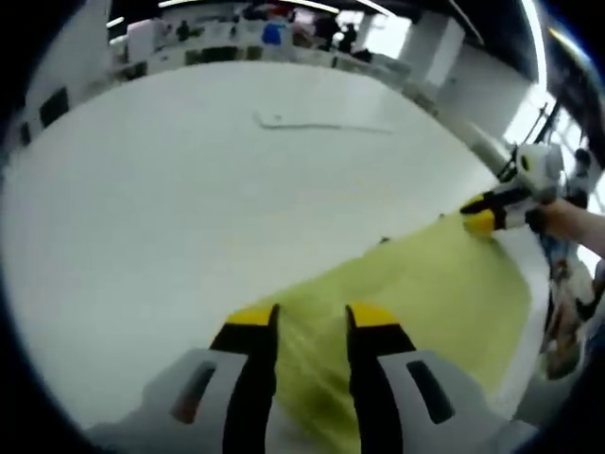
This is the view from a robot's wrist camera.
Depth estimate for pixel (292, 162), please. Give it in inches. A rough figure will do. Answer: 9 in
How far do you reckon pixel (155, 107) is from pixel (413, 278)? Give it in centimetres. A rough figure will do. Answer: 49 cm
